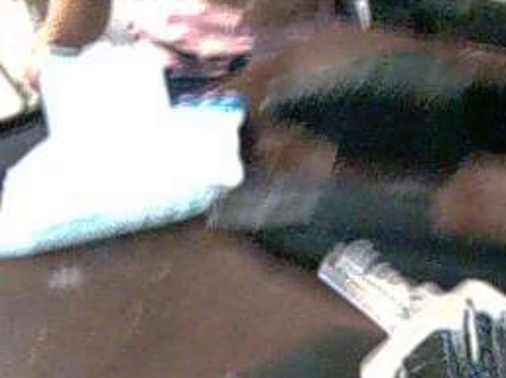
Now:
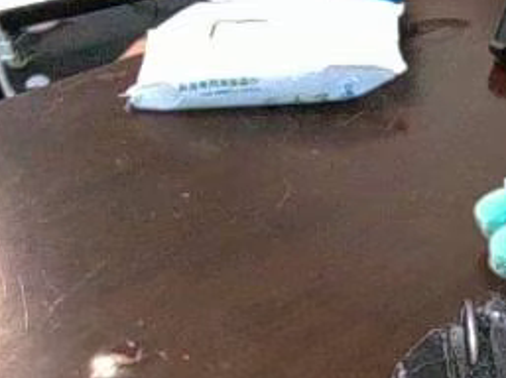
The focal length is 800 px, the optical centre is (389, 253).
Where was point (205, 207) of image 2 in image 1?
[61, 343]
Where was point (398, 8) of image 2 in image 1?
[238, 117]
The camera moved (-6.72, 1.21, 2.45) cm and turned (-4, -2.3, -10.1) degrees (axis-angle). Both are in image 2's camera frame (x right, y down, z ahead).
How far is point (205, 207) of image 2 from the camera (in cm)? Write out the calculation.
In image 1: (61, 343)
Lens distortion: small
Corrected for the turn = (61, 343) rotated by (4, 2.3, 10.1) degrees = (93, 231)
Shift in x = 93 - 205 = -112 px
Pixels from centre = 93 - 389 = -296 px
Depth = (focal length · move right - pixels from centre · move ahead) / shift = (800 · (-6.72) - (-296) · 2.45) / (-112) = (-5376 - (-725.2)) / (-112) = -4650.8 / (-112) = 41.5 cm
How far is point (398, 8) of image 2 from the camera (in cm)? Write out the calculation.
In image 1: (238, 117)
Lens distortion: small
Corrected for the turn = (238, 117) rotated by (4, 2.3, 10.1) degrees = (300, 38)
Shift in x = 300 - 398 = -98 px
Pixels from centre = 300 - 389 = -89 px
Depth = (focal length · move right - pixels from centre · move ahead) / shift = (800 · (-6.72) - (-89) · 2.45) / (-98) = (-5376 - (-218.05)) / (-98) = -5157.95 / (-98) = 52.6 cm
